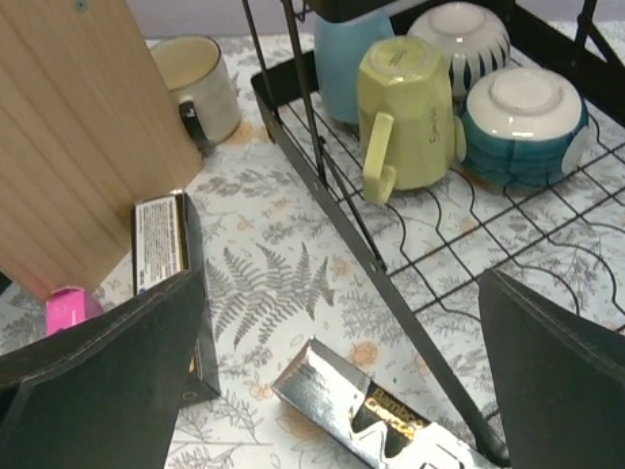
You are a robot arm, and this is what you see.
<question>What's the depth of the yellow-green mug located at (406, 115) in this frame (m)? Just the number.</question>
<answer>0.399</answer>
<question>What's the depth of the silver carton located at (399, 442) in this frame (m)? Just the number.</question>
<answer>0.333</answer>
<question>What's the depth of the cream mug located at (194, 84) in this frame (m)? Just the number.</question>
<answer>0.503</answer>
<question>What's the depth of pixel (143, 336) in this frame (m)? Just the number.</question>
<answer>0.108</answer>
<question>What's the depth of pixel (115, 415) in this frame (m)? Just the number.</question>
<answer>0.097</answer>
<question>What's the depth of pixel (152, 466) in this frame (m)? Just the number.</question>
<answer>0.115</answer>
<question>Estimate the distance between the camera and pixel (57, 465). Use m. Just the number.</question>
<answer>0.078</answer>
